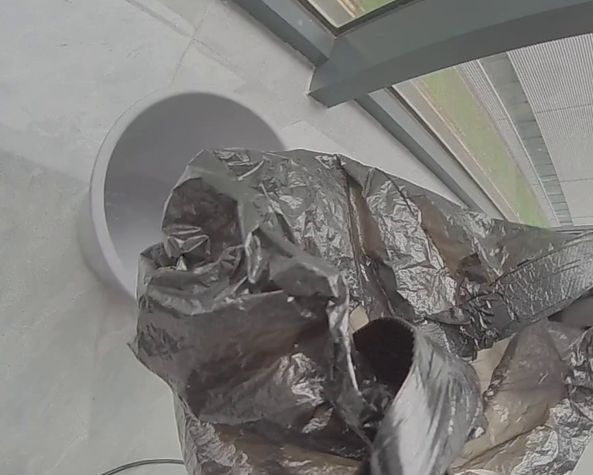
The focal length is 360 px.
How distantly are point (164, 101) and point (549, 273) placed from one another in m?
0.334

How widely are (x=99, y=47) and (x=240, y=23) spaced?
27.3 cm

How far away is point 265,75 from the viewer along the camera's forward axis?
680mm

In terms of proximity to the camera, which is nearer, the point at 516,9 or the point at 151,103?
the point at 151,103

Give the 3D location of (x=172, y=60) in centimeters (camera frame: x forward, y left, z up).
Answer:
(55.8, 21.0, 28.1)

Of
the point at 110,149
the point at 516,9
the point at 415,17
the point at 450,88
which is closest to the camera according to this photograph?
the point at 110,149

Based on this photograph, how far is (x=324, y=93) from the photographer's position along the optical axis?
745 millimetres

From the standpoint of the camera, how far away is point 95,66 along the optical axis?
1.573 ft

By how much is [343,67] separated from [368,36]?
0.080 m

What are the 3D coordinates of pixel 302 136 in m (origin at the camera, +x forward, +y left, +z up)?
(0.740, -0.008, 0.208)

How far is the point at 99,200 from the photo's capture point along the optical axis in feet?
0.874

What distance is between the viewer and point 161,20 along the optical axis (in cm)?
54.3

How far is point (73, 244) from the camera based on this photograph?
46.1 cm

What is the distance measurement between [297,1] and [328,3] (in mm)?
69

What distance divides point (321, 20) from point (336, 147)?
0.929 feet

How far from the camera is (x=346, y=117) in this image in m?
0.839

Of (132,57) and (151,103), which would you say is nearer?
(151,103)

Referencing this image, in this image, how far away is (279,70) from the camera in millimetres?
705

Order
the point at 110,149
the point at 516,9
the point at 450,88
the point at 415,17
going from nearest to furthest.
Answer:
1. the point at 110,149
2. the point at 516,9
3. the point at 415,17
4. the point at 450,88

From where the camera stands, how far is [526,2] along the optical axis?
0.412 m

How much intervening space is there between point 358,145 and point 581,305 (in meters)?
0.761

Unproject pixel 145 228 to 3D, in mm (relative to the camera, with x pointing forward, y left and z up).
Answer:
(529, 223, 14)

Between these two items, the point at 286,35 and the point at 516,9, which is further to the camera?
the point at 286,35
